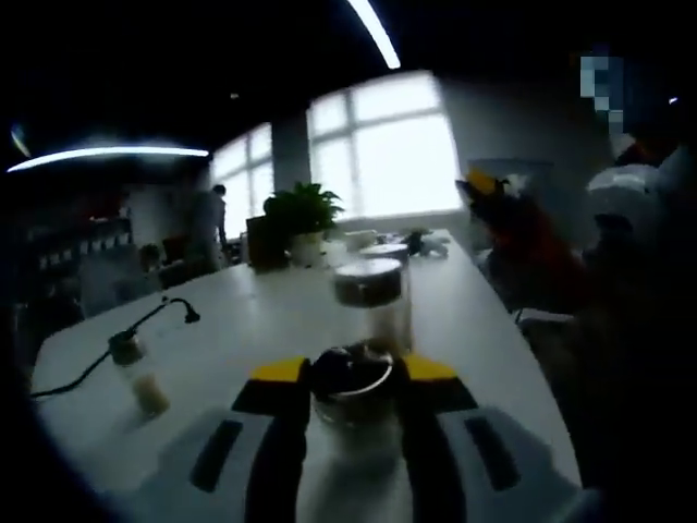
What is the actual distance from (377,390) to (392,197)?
8.539 feet

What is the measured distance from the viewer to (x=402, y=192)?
2482 millimetres

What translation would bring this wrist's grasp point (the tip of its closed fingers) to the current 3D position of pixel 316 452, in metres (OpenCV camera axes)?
(-0.027, 0.096, 0.000)

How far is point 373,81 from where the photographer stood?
2.270m

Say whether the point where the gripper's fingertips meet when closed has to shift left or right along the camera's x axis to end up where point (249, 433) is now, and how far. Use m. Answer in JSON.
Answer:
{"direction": "left", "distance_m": 0.032}

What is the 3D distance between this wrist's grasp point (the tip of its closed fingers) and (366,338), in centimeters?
4.6

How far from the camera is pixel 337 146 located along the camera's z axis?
2677 millimetres

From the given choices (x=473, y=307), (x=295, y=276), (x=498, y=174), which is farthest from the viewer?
(x=498, y=174)

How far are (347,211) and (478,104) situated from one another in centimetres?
212.4

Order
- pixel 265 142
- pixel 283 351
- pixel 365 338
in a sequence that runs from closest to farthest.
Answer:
pixel 365 338 < pixel 283 351 < pixel 265 142

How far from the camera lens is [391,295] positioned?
168 mm

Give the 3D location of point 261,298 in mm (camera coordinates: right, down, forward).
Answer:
(-242, 99, 551)

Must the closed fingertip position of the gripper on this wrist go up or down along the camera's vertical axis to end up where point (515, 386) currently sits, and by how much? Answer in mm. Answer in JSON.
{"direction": "down", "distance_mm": 69}

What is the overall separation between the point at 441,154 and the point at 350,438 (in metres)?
2.621

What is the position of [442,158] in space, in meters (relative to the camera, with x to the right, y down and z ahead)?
(0.966, -1.117, 2.208)

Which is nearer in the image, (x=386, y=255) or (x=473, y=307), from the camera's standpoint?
(x=386, y=255)

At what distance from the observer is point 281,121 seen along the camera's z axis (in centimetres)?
293.3

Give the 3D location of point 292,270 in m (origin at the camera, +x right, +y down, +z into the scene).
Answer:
(-0.252, 0.044, 0.889)

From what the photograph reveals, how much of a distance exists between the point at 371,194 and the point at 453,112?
1419 mm

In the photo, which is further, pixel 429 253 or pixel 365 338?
pixel 429 253

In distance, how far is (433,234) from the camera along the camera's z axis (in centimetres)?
167.3

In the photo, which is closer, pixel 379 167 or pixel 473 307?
pixel 473 307

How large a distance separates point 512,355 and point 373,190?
2.596 metres

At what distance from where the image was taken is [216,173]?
3.728 metres

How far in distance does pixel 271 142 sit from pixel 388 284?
3.706 metres

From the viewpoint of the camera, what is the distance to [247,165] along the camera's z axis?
11.025ft

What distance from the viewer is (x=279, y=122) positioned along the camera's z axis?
9.687ft
